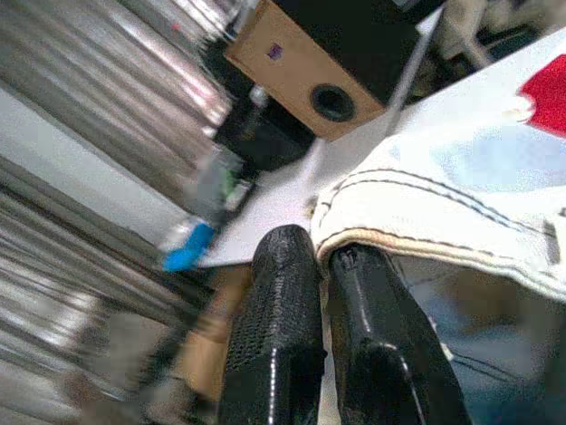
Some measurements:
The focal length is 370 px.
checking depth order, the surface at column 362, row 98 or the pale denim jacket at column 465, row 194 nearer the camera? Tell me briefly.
Looks like the pale denim jacket at column 465, row 194.
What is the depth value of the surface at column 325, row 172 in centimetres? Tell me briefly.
Depth: 86.3 centimetres.
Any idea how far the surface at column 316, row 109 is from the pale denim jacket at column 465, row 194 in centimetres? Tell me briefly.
Straight line: 84.4 centimetres.
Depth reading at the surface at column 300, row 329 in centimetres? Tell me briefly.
6.1 centimetres, roughly.
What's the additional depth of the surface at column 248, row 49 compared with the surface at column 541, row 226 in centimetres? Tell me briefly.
74.6 centimetres.
